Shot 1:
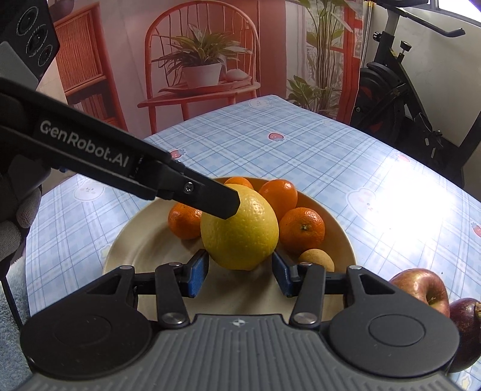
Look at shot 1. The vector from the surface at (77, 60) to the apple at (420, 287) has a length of 38.8 inches.
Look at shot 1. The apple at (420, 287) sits 3.8 inches from the camera.
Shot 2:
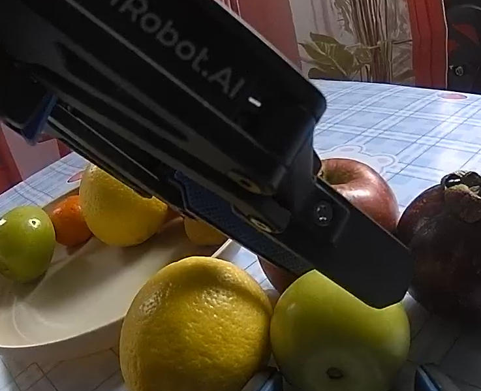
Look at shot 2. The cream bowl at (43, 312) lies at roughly 10.6 inches from the camera.
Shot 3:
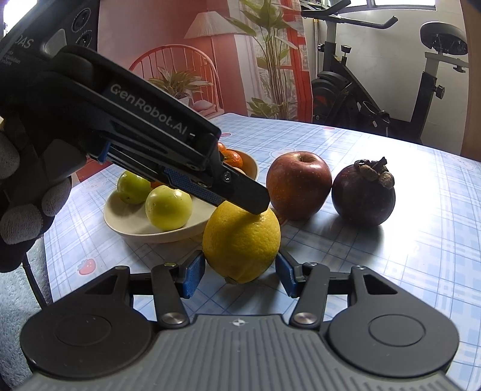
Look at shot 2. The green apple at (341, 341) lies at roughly 5.3 inches from the camera.
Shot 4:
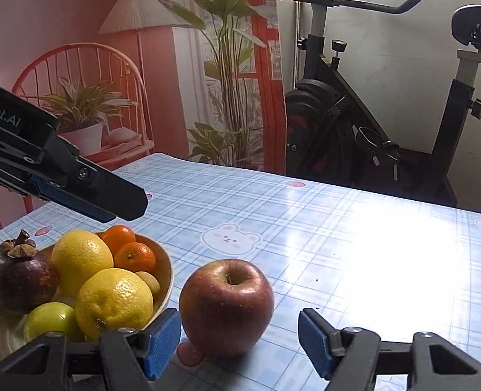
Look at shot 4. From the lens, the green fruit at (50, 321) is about 7.6 inches away.
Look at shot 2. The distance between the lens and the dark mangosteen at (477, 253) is 6.3 inches.
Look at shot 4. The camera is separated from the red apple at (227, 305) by 7.4 inches.
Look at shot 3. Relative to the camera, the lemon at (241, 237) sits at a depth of 4.7 inches.
